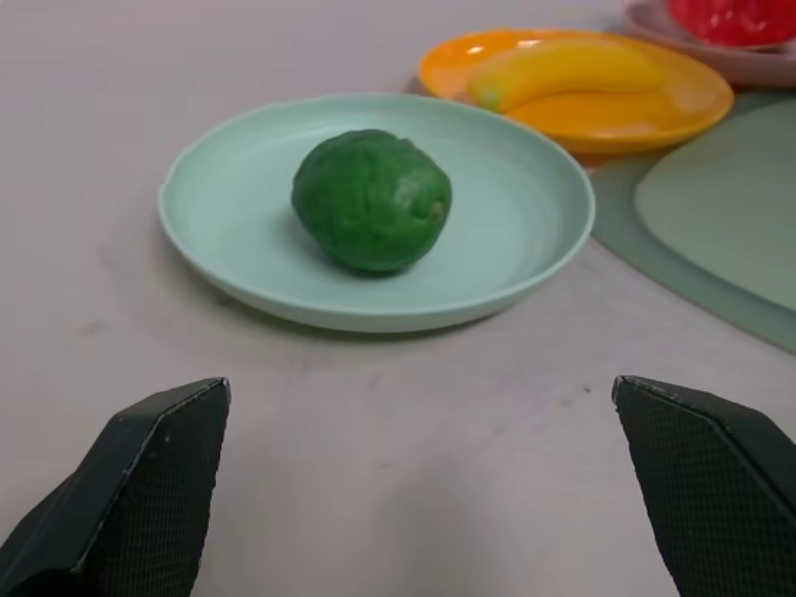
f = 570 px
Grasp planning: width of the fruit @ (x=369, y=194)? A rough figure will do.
approx. 6 centimetres
